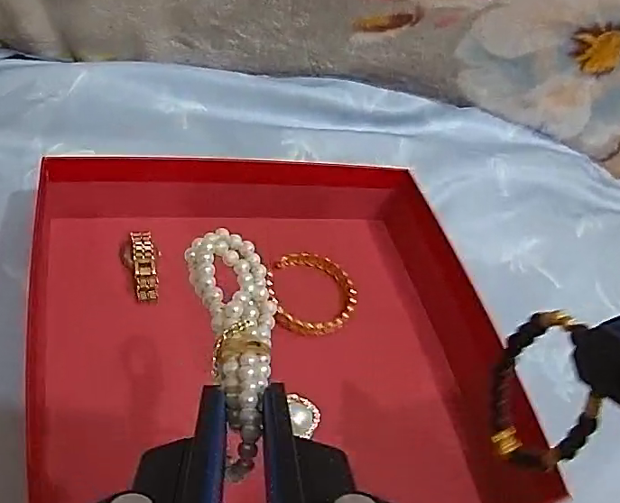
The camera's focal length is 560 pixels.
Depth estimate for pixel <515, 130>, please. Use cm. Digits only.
49.6
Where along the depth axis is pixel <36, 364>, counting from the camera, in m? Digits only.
0.227
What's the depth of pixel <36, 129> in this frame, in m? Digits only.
0.339
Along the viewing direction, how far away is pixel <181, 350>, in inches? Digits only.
11.2
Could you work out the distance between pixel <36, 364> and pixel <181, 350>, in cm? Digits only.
8.1
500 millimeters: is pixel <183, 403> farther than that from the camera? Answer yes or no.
No
